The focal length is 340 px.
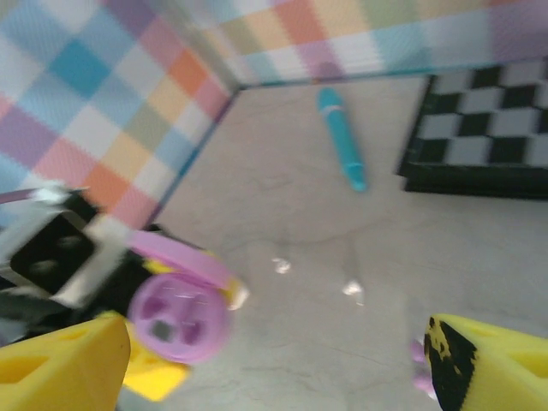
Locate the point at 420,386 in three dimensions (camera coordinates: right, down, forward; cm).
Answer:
(15.2, 18.1, 33.5)

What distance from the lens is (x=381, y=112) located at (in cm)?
56.7

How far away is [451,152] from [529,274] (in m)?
0.158

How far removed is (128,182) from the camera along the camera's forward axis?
77.8 centimetres

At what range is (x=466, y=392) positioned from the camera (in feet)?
0.243

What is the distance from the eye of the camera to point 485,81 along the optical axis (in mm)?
434

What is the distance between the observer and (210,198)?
70.8 cm

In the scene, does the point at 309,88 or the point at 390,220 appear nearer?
the point at 390,220

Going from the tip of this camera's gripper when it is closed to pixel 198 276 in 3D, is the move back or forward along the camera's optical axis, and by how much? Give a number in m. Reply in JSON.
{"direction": "forward", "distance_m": 0.077}

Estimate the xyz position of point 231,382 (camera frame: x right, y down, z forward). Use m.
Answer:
(-0.052, 0.239, 0.456)

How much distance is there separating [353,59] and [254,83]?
31.4cm

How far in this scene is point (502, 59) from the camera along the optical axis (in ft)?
1.626

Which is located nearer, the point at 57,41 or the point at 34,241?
the point at 34,241

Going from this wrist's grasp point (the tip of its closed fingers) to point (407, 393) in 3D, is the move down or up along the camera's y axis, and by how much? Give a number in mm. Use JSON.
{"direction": "down", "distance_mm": 156}

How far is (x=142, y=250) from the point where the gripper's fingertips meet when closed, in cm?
10.5

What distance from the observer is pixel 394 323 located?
38.3 cm

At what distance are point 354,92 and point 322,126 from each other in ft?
0.288

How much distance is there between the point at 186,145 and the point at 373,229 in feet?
1.884

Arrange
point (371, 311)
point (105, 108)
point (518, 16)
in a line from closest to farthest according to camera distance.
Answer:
point (371, 311) < point (518, 16) < point (105, 108)

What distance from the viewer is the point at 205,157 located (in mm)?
805

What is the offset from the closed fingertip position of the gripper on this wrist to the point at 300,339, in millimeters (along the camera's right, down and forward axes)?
(37, 137, 341)

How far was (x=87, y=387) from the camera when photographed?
0.245 ft

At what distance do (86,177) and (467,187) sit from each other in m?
0.703

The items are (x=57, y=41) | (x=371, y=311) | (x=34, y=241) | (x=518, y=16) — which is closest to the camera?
(x=34, y=241)

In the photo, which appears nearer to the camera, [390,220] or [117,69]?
[390,220]

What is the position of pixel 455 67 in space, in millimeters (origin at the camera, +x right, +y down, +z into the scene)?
(303, -228, 544)

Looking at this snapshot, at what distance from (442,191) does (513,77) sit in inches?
6.51
